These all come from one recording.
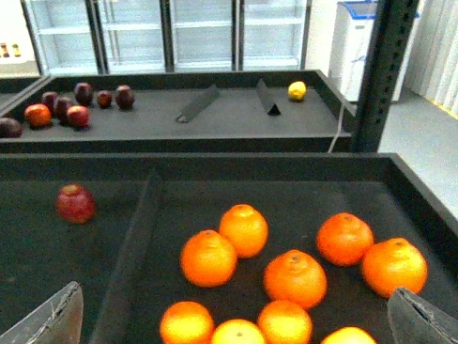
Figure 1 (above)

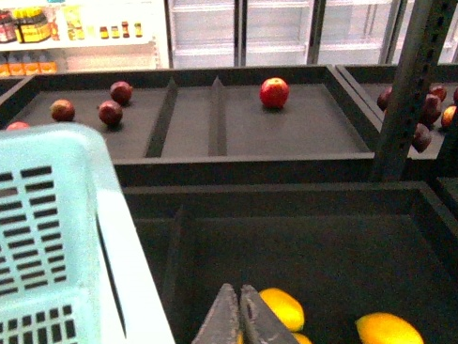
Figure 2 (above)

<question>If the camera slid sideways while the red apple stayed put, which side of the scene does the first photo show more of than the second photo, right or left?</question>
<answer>right</answer>
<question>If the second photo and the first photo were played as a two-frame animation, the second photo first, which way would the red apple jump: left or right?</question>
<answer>left</answer>
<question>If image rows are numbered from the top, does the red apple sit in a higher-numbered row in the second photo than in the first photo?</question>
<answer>no</answer>
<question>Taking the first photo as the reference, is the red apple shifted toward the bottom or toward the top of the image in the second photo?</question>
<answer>toward the top</answer>
